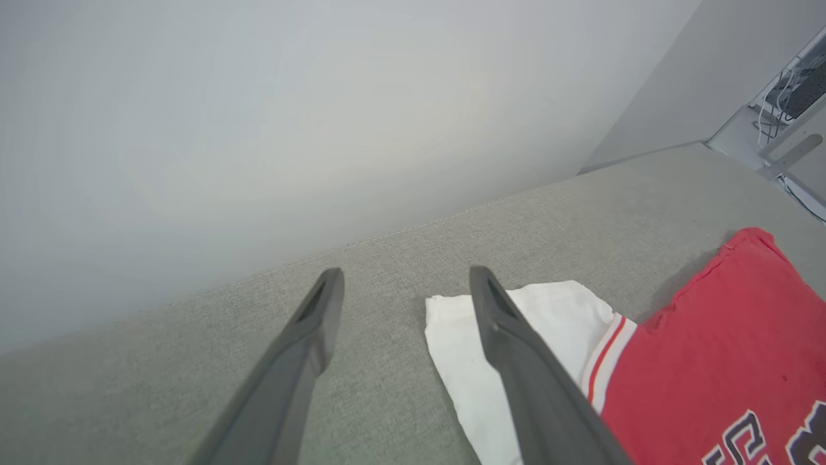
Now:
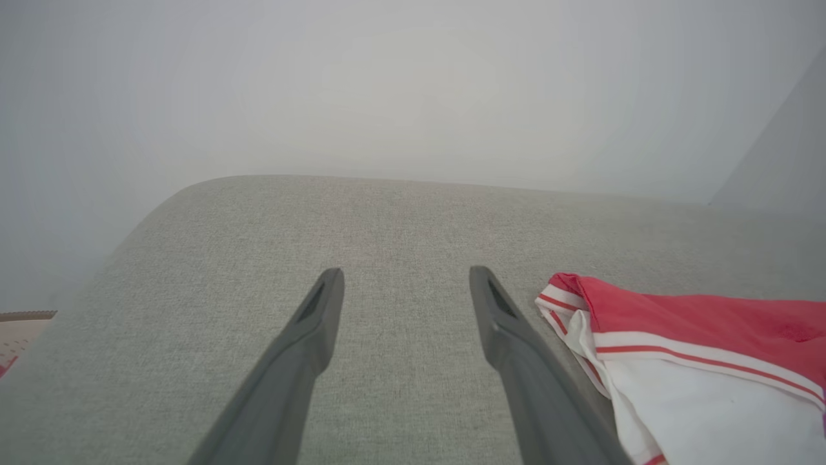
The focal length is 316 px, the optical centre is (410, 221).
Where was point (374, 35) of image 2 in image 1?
[112, 59]
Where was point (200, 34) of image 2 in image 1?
out of view
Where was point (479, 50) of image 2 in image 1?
[347, 57]
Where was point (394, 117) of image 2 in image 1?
[222, 183]
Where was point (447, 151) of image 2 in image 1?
[329, 202]
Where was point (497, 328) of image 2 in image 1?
on the gripper
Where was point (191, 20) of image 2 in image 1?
out of view
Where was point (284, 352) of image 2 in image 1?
on the gripper
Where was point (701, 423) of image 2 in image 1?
out of view
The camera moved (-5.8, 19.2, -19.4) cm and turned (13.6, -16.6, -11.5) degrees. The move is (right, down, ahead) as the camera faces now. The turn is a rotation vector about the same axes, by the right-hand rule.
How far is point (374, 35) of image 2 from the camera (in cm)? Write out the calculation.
Match in image 1: (112, 59)
Lens distortion: too large to triangulate
Depth: about 46.2 cm
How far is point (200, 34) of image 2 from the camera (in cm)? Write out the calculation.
Match in image 1: out of view, so can't triangulate
Depth: about 44.2 cm
